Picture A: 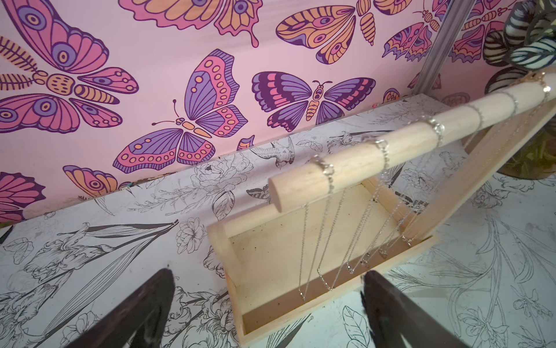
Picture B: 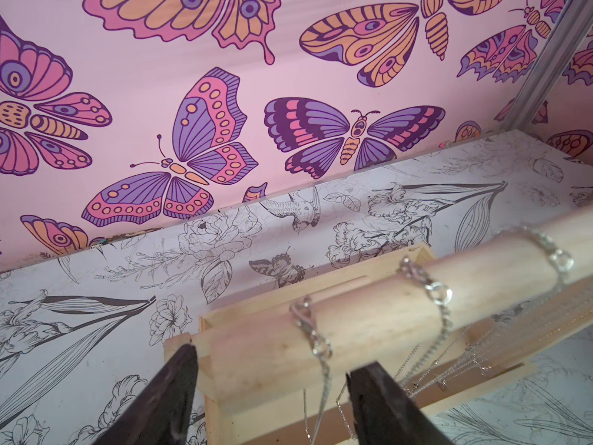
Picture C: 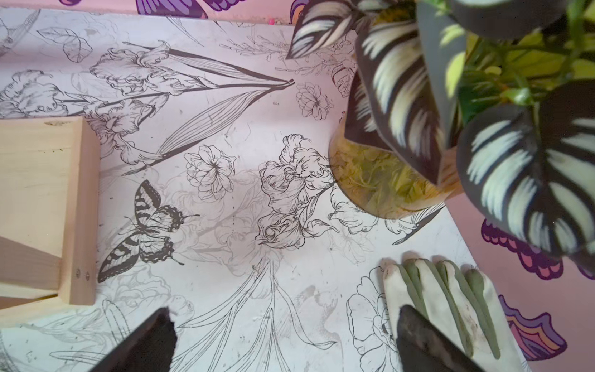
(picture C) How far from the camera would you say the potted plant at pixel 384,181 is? 0.269m, roughly.
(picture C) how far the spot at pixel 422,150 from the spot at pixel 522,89 Looks like 0.055m.
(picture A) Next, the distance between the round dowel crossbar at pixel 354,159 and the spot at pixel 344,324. That's roughly 0.246m.
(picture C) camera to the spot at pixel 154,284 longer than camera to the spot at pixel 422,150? Yep.
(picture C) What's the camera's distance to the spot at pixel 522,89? 0.103m.
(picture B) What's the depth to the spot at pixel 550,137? 0.574m from the camera.
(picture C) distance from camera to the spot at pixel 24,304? 0.148m from the camera.
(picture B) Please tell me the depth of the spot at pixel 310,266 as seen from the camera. 0.368m, roughly.
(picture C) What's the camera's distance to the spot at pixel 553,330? 0.292m.
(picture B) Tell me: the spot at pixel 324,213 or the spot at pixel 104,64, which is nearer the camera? the spot at pixel 104,64
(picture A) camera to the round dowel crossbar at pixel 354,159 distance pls About 0.102m from the camera.
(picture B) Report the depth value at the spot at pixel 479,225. The camera is 0.412m from the spot at pixel 479,225.
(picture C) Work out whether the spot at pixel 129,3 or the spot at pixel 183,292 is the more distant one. The spot at pixel 129,3 is farther.
